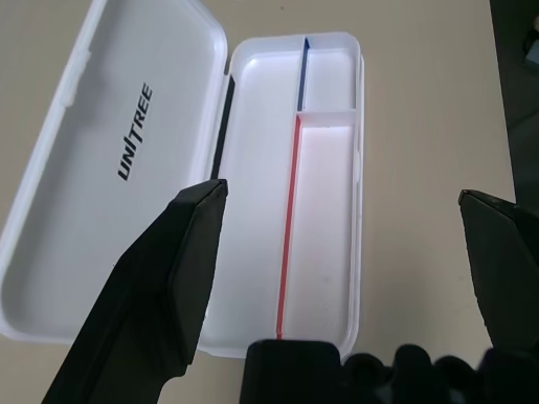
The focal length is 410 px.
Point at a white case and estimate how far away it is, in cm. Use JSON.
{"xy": [151, 41], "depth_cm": 22.1}
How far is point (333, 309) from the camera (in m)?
0.209
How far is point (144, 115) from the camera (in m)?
0.213
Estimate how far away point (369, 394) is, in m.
0.057
